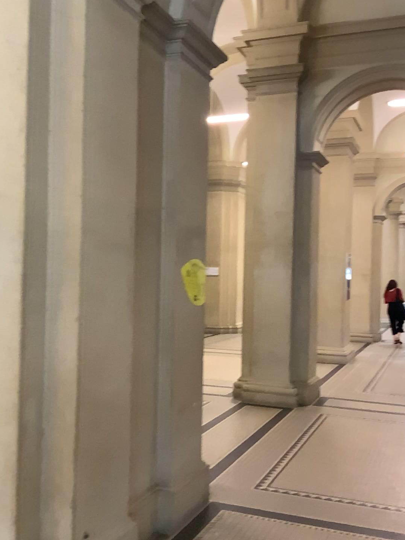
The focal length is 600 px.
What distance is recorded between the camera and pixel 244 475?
15.4 feet

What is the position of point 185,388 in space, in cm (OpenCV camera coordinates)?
(-11, 79, 403)

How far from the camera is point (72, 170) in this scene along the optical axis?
286 cm

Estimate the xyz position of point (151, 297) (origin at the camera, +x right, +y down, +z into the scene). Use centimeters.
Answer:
(-32, 17, 376)

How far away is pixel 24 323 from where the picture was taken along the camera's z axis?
2.86m

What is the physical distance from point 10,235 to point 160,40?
1.72 m

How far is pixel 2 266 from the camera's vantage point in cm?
276

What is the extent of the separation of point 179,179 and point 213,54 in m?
0.98

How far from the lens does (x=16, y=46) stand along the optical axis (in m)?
2.77

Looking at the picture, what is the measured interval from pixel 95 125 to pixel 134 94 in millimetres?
633

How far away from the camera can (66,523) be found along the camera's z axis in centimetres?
283

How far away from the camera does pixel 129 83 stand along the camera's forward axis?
331 centimetres

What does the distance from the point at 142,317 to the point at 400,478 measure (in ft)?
8.21

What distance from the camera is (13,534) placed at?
2.73 meters

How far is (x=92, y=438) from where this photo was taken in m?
2.96

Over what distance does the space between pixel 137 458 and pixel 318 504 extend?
4.62 ft

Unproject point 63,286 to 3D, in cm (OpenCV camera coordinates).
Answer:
(-66, 8, 288)
